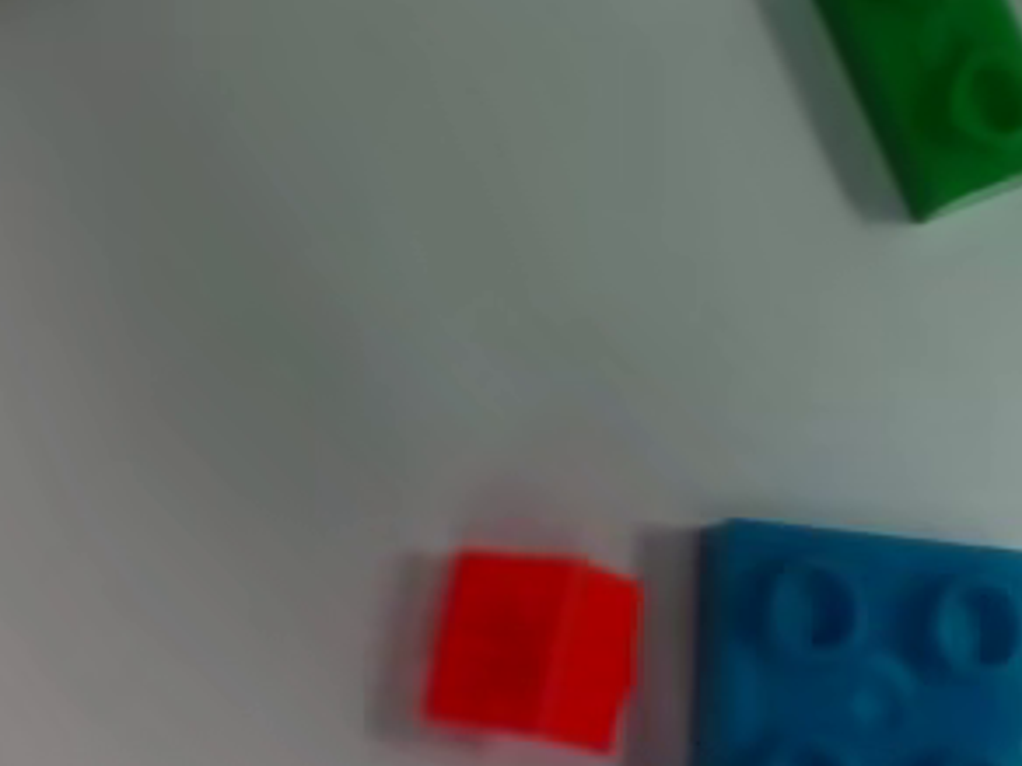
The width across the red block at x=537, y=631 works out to 0.7 inches.
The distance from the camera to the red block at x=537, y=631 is 7.2 inches.
